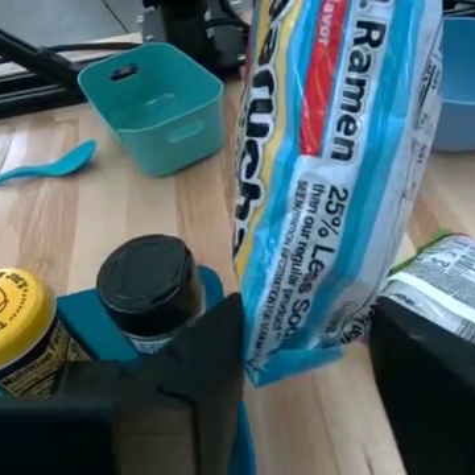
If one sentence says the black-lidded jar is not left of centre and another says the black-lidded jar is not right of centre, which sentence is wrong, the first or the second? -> the first
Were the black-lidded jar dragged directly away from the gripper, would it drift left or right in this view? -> left
